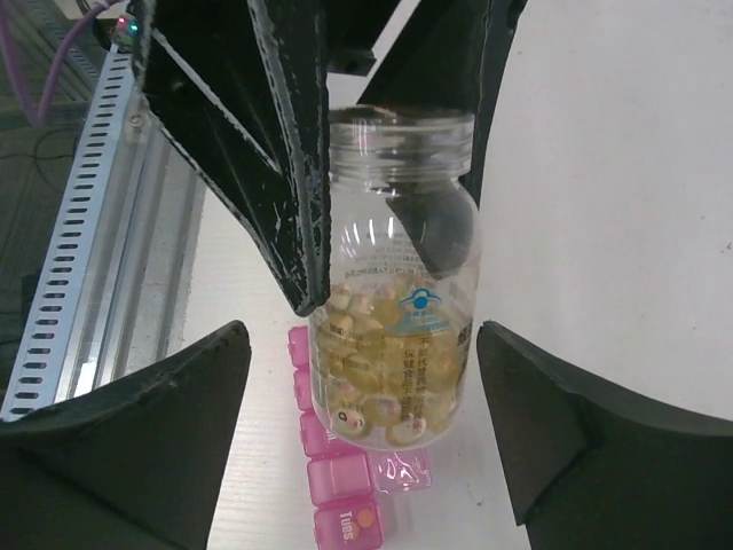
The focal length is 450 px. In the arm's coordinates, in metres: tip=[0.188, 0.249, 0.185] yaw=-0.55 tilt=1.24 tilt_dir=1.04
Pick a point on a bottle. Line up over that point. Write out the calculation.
Bottle: pixel (391, 332)
Spot straight below the gripper: (363, 330)
Error right in the image ≈ 0.010 m
Error up in the image ≈ -0.008 m
Image right, in the arm's axes = (cos(yaw), sin(yaw)) = (cos(-0.55), sin(-0.55)) = (0.853, -0.523)
Image up, in the arm's axes = (-sin(yaw), cos(yaw)) = (0.523, 0.853)
Move = error right * image right + error up * image up = 0.010 * (0.853, -0.523) + (-0.008) * (0.523, 0.853) = (0.004, -0.012) m
Goal = tip + move = (0.188, 0.249) + (0.004, -0.012) = (0.192, 0.237) m
Length of the move = sqrt(0.004^2 + (-0.012)^2) = 0.013 m
Lined up already (within 0.02 m)? 0.013 < 0.02, so yes
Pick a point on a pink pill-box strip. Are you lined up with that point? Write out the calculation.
Pink pill-box strip: pixel (345, 476)
Spot straight below the gripper: (363, 330)
Error right in the image ≈ -0.021 m
Error up in the image ≈ -0.054 m
Image right, in the arm's axes = (cos(yaw), sin(yaw)) = (cos(-0.55), sin(-0.55)) = (0.853, -0.523)
Image up, in the arm's axes = (-sin(yaw), cos(yaw)) = (0.523, 0.853)
Move = error right * image right + error up * image up = -0.021 * (0.853, -0.523) + (-0.054) * (0.523, 0.853) = (-0.046, -0.035) m
Goal = tip + move = (0.188, 0.249) + (-0.046, -0.035) = (0.142, 0.214) m
Length of the move = sqrt((-0.046)^2 + (-0.035)^2) = 0.058 m
Lined up (within 0.02 m)? 0.058 >= 0.02, so no
